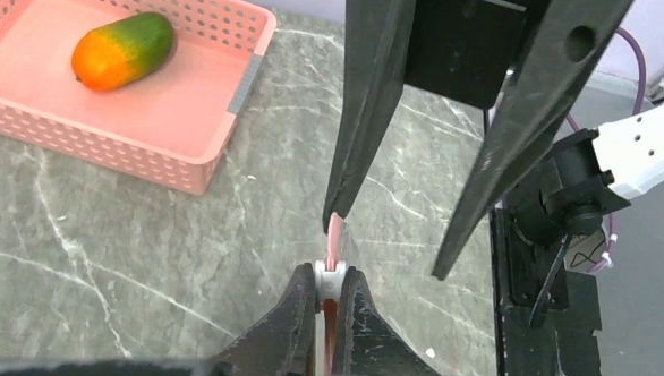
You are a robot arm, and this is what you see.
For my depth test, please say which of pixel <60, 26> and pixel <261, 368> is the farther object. Pixel <60, 26>, it's more distant.
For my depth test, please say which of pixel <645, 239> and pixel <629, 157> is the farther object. Pixel <645, 239>, it's more distant.
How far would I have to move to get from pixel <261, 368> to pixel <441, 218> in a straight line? The distance is about 50.6 centimetres.
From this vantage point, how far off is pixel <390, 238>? It's roughly 53.6 centimetres from the lens.
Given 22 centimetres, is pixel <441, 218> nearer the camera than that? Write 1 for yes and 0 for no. 0
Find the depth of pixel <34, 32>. That's 57.3 centimetres.
